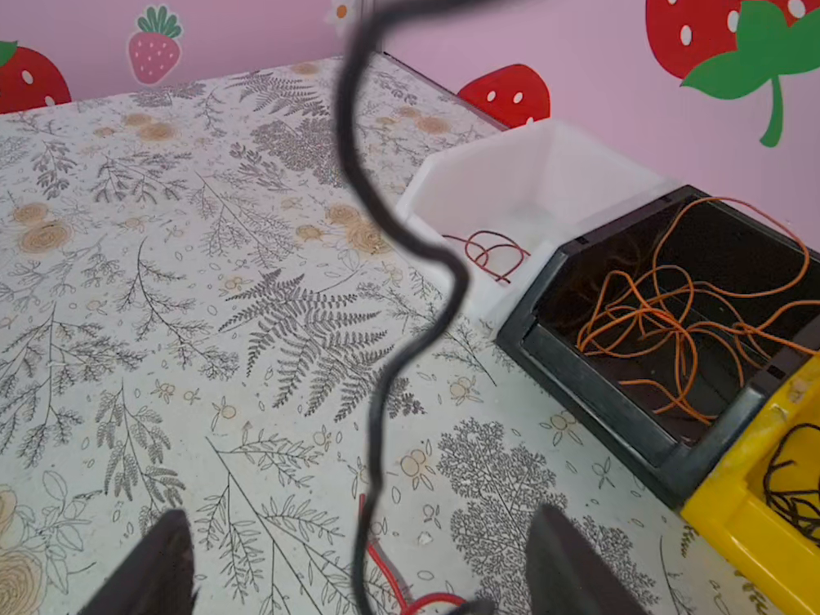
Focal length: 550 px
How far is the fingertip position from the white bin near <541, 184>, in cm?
44.1 cm
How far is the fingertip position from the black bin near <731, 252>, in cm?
37.4 cm
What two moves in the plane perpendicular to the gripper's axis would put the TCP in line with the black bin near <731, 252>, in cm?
right: 25.4 cm / down: 9.3 cm
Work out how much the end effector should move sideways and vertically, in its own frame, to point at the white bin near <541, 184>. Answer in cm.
right: 16.8 cm / down: 10.3 cm
